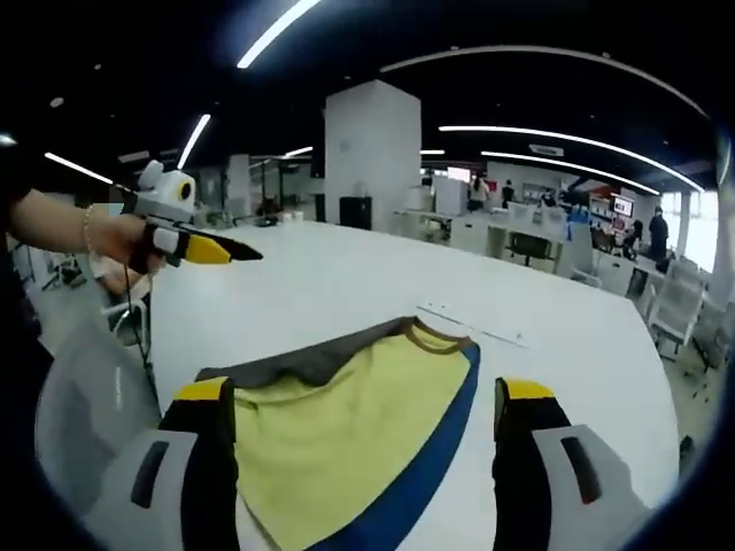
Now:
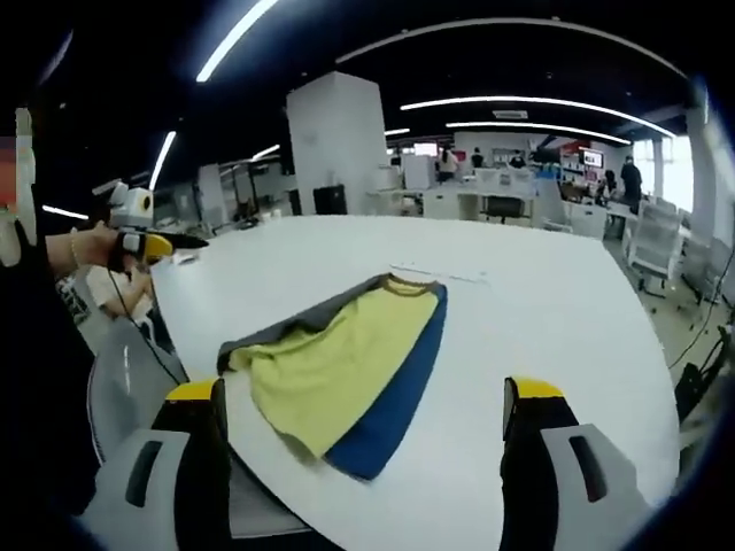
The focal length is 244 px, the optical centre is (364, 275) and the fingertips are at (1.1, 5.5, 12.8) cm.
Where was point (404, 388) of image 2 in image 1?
[416, 487]
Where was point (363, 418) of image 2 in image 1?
[356, 520]
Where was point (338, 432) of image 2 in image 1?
[319, 534]
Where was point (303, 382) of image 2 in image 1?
[287, 454]
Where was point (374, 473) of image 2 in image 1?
out of view
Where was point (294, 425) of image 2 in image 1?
[267, 511]
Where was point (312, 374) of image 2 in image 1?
[301, 446]
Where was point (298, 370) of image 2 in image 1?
[283, 435]
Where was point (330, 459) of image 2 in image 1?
out of view
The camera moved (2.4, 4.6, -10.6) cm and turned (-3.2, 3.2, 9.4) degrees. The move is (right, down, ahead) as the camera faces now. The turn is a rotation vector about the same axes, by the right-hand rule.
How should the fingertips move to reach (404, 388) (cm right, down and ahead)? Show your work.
In image 1: (416, 487)
Lens distortion: too large to triangulate
Depth by eye ≈ 29.3 cm
Right of the camera ≈ 5.4 cm
Down from the camera ≈ 15.0 cm
Offset = (right, down, depth) - fingertips = (5.4, 15.0, 29.3) - (1.1, 5.5, 12.8) = (4.3, 9.5, 16.5) cm
Is that point where the fingertips would close? no
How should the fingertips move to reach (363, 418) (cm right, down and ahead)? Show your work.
In image 1: (356, 520)
Lens distortion: too large to triangulate
Depth by eye ≈ 25.8 cm
Right of the camera ≈ -0.1 cm
Down from the camera ≈ 17.3 cm
Offset = (right, down, depth) - fingertips = (-0.1, 17.3, 25.8) - (1.1, 5.5, 12.8) = (-1.2, 11.8, 13.0) cm
Is that point where the fingertips would close? no
